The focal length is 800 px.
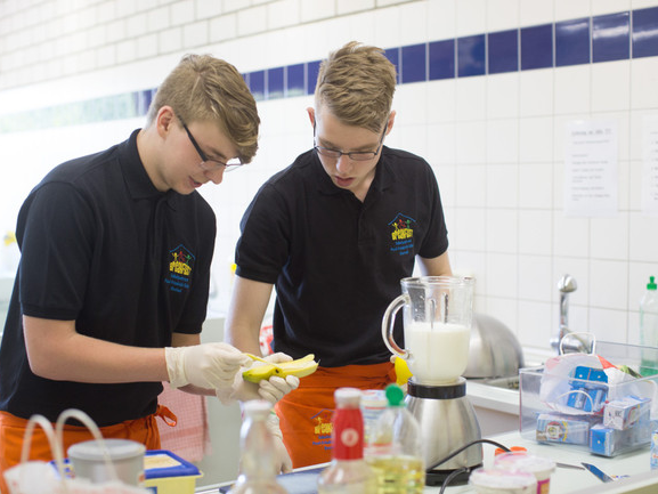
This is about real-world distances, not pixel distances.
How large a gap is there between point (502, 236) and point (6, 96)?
5.12 metres

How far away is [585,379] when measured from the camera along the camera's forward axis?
1.99 metres

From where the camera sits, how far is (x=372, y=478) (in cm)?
118

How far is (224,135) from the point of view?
1724mm

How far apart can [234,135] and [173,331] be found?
0.57m

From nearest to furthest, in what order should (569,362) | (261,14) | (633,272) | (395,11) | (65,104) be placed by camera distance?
(569,362)
(633,272)
(395,11)
(261,14)
(65,104)

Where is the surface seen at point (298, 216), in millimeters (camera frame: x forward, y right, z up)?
(2070, -80, 80)

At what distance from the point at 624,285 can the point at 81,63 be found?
4.33 meters

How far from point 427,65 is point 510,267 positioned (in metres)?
0.97

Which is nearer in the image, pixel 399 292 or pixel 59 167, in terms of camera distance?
pixel 59 167

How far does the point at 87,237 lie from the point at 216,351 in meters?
0.37

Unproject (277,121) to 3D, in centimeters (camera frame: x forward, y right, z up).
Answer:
(434, -28, 68)

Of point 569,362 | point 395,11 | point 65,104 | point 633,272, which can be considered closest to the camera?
point 569,362

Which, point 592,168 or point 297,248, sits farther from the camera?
point 592,168

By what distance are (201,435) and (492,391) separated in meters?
1.36

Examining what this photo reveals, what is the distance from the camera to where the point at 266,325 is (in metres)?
3.63

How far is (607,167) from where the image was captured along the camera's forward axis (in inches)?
117

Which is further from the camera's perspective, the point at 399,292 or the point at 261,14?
the point at 261,14

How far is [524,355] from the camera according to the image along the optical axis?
3170 millimetres

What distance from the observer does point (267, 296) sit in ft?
6.74

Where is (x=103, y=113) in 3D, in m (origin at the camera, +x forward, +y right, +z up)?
(5.55, -1.58, 0.93)

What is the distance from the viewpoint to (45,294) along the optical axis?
5.23 ft

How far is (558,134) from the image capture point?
3104 mm
